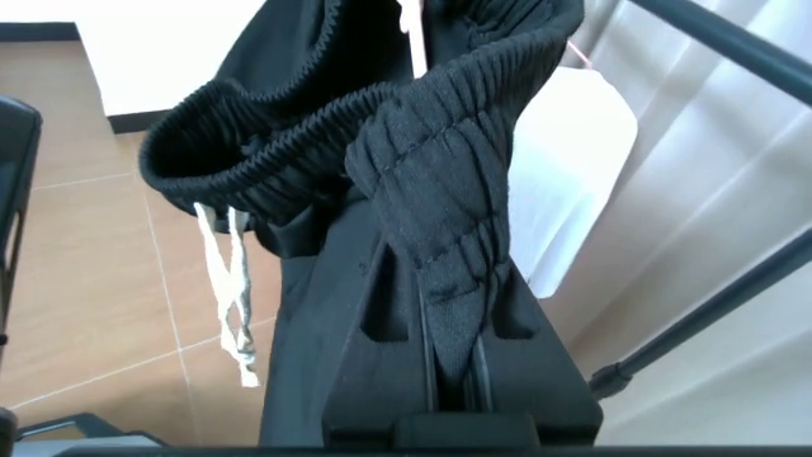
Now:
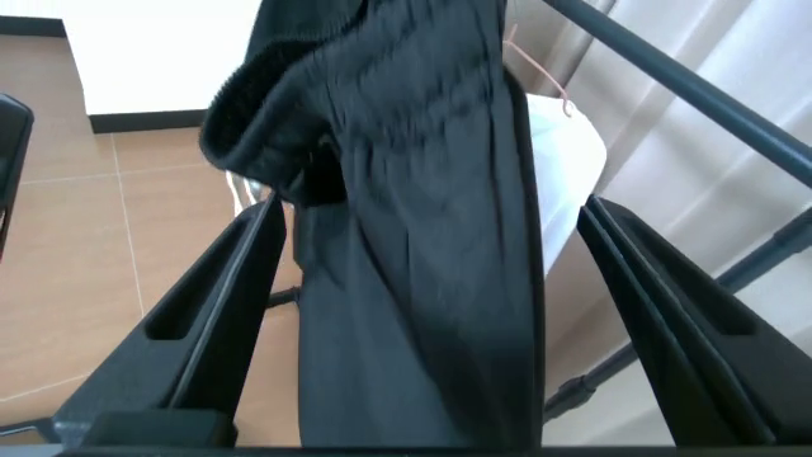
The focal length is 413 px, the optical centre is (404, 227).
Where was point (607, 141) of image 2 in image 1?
[636, 111]
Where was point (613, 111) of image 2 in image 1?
[643, 80]
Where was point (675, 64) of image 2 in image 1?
[720, 20]
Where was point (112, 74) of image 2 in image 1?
[126, 73]
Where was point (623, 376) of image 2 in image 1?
[664, 362]
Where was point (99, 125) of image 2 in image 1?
[120, 125]
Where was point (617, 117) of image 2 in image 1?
[647, 85]
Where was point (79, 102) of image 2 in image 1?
[96, 103]
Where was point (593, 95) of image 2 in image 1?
[622, 62]
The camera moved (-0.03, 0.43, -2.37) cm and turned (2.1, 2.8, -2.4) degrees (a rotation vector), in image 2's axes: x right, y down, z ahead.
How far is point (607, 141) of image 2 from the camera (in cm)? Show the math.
In image 1: (636, 111)
Lens distortion: small
Without the rotation = (636, 111) rotated by (-2.1, -2.8, 2.4) degrees = (612, 139)
Parallax in x = 612 - 607 = 5 px, too small to triangulate
Estimated depth ≈ 72.4 cm
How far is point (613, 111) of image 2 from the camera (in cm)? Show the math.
In image 1: (643, 80)
Lens distortion: small
Without the rotation = (643, 80) rotated by (-2.1, -2.8, 2.4) degrees = (620, 110)
Parallax in x = 620 - 613 = 7 px, too small to triangulate
Estimated depth ≈ 70.5 cm
